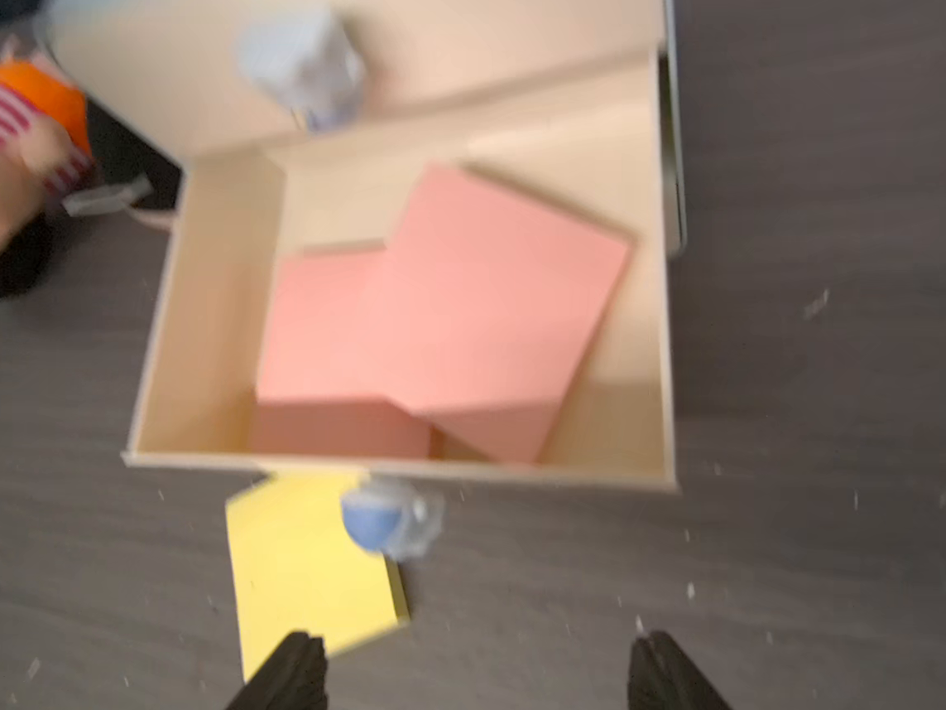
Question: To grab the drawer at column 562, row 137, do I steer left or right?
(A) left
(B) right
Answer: (B) right

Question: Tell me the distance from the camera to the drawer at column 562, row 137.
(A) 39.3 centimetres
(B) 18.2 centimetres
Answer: (B) 18.2 centimetres

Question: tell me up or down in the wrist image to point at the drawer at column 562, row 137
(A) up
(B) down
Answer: (A) up

